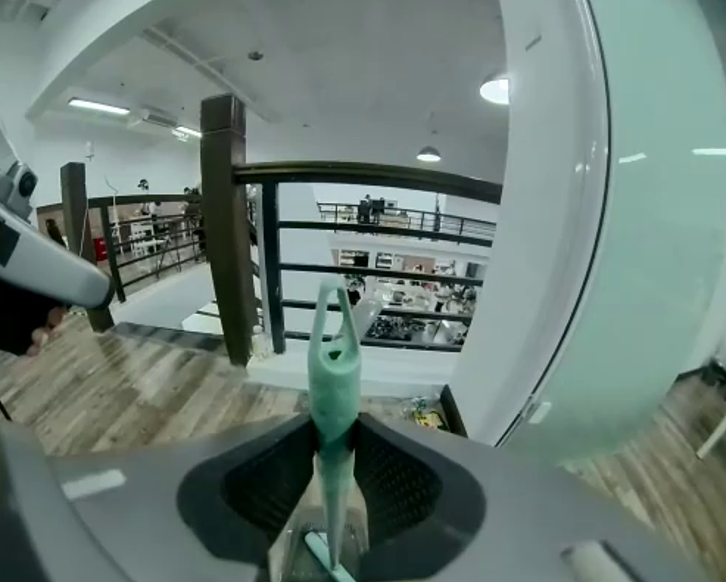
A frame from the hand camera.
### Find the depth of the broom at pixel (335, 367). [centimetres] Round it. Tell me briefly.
The broom at pixel (335, 367) is at a depth of 9 cm.

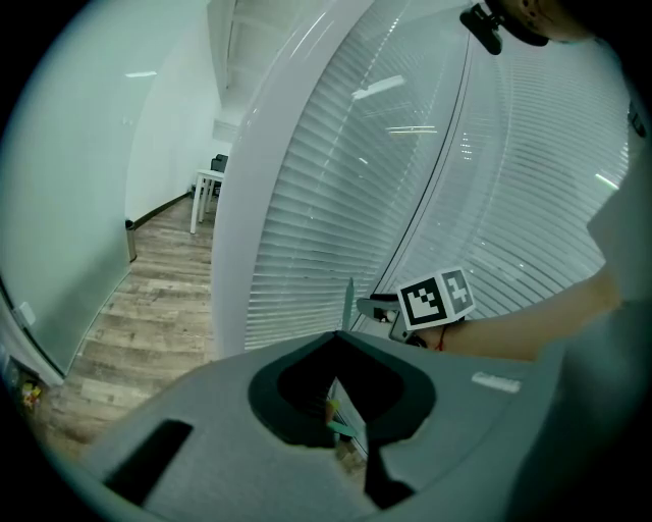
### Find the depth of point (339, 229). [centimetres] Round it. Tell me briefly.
Point (339, 229) is at a depth of 33 cm.

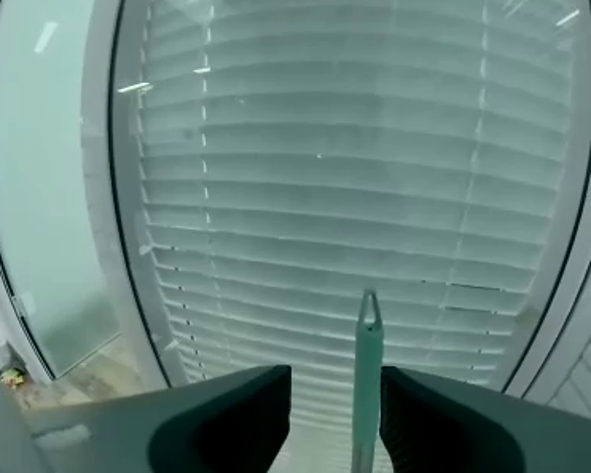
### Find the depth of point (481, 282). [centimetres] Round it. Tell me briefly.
Point (481, 282) is at a depth of 16 cm.

